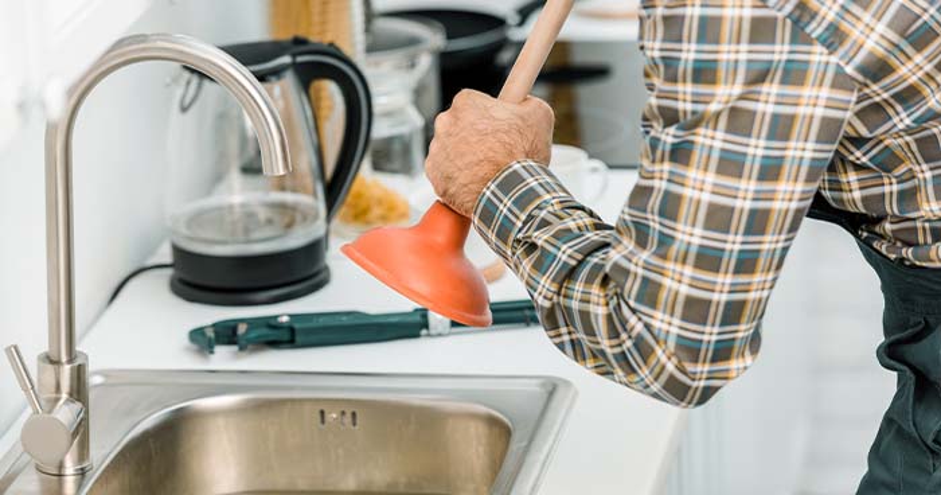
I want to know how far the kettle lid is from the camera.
approx. 2.21 m
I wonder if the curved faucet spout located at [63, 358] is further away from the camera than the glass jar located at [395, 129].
no
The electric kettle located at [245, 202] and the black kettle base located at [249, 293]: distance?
approx. 0.12 m
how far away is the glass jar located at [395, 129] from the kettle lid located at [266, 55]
approx. 0.36 m
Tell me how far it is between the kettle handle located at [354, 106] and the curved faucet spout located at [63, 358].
approx. 0.49 m
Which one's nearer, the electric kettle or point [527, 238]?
point [527, 238]
